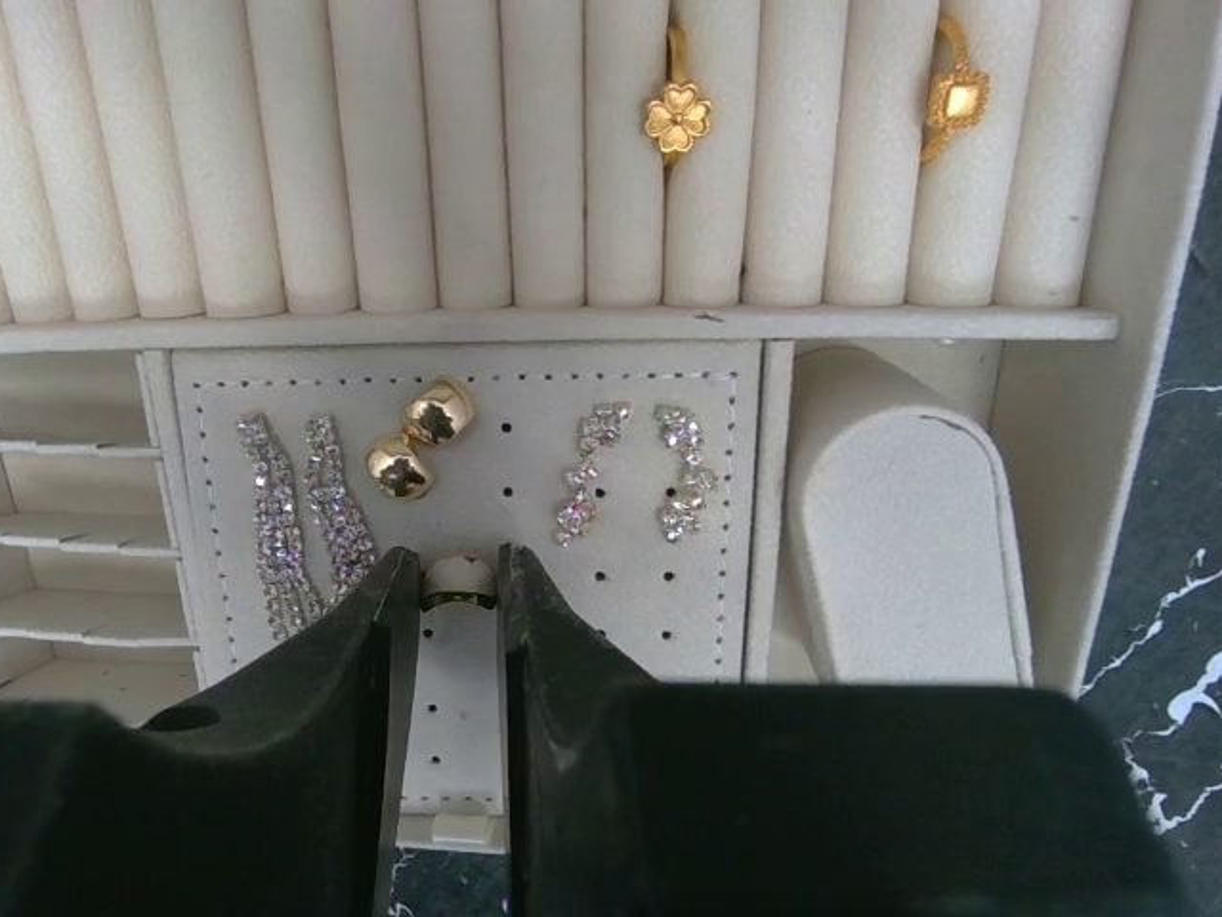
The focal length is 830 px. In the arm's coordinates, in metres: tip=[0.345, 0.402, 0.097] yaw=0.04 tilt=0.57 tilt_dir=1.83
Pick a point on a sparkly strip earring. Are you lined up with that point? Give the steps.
Sparkly strip earring: pixel (606, 421)
Where the gripper would land: (454, 565)
Gap right in the image ≈ 0.026 m
Gap up in the image ≈ 0.027 m
Image right, in the arm's axes = (cos(yaw), sin(yaw)) = (cos(0.04), sin(0.04)) = (0.999, 0.040)
Image up, in the arm's axes = (-sin(yaw), cos(yaw)) = (-0.040, 0.999)
Move = gap right × image right + gap up × image up = 0.026 × (0.999, 0.040) + 0.027 × (-0.040, 0.999) = (0.025, 0.028) m
Target = tip + move = (0.345, 0.402) + (0.025, 0.028) = (0.370, 0.430) m
Distance to move = √(0.025² + 0.028²) = 0.038 m
Lined up (within 0.02 m)? 0.038 ≥ 0.02, so no
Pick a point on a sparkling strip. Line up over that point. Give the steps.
Sparkling strip: pixel (331, 501)
Where the gripper would land: (454, 565)
Gap right in the image ≈ -0.023 m
Gap up in the image ≈ 0.011 m
Image right, in the arm's axes = (cos(yaw), sin(yaw)) = (cos(0.04), sin(0.04)) = (0.999, 0.040)
Image up, in the arm's axes = (-sin(yaw), cos(yaw)) = (-0.040, 0.999)
Move = gap right × image right + gap up × image up = -0.023 × (0.999, 0.040) + 0.011 × (-0.040, 0.999) = (-0.023, 0.010) m
Target = tip + move = (0.345, 0.402) + (-0.023, 0.010) = (0.322, 0.412) m
Distance to move = √((-0.023)² + 0.010²) = 0.025 m
Lined up before moving (within 0.02 m)? 0.025 ≥ 0.02, so no
